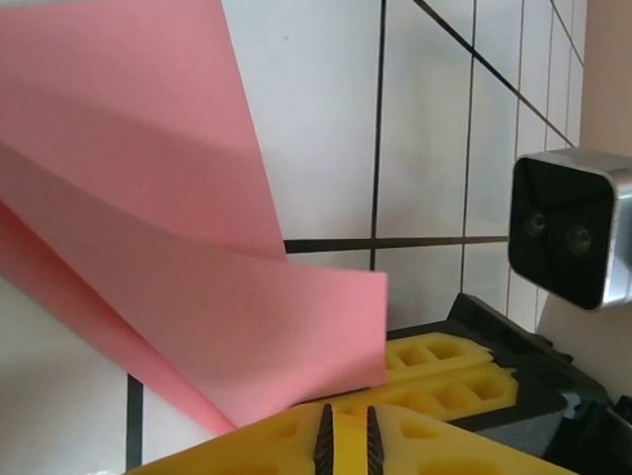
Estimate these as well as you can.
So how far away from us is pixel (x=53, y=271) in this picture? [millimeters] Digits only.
92
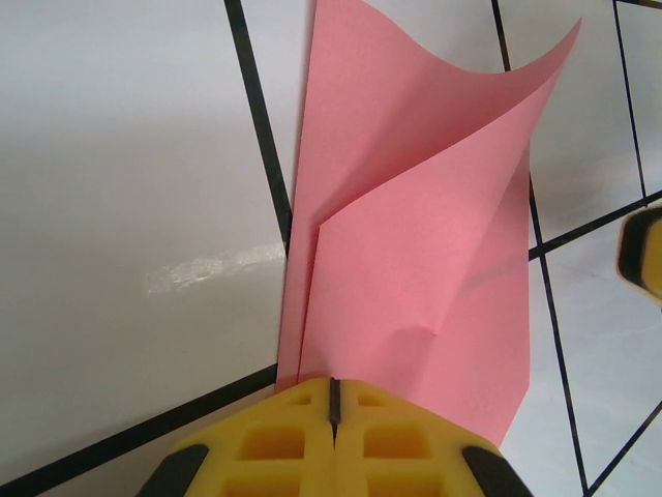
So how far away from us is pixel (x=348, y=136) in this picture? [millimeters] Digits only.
105
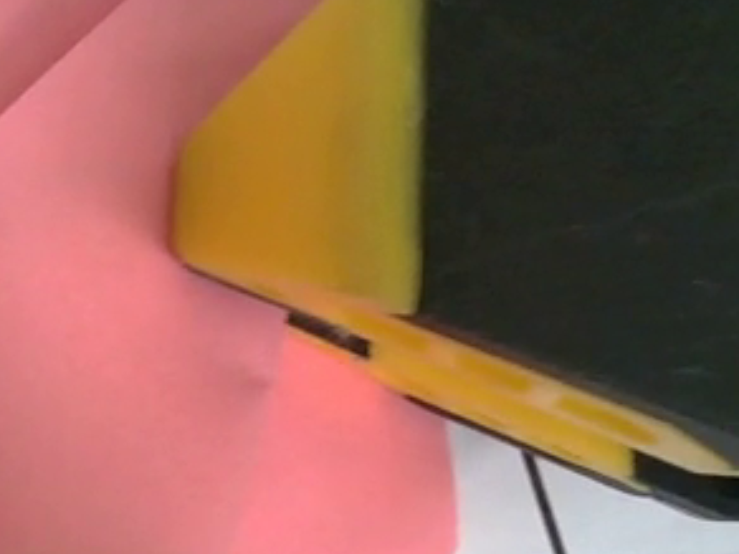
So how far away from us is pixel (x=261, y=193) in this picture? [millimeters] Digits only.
103
